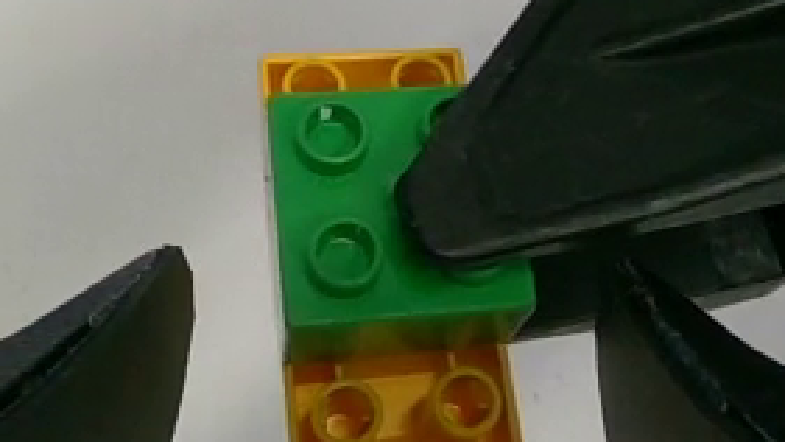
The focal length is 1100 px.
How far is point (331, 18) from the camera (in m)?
0.601
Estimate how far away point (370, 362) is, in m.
0.145
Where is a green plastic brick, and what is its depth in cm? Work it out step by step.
Pixel: (364, 292)
Endpoints: (391, 90), (411, 350)
Apparent size = √((411 − 391)² + (350 − 90)²) = 261 px
Real size ≈ 3.4 cm
Depth = focal length × real size ÷ apparent size = 1100 × 3.4 ÷ 261 = 14.3 cm
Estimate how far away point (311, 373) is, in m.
0.144
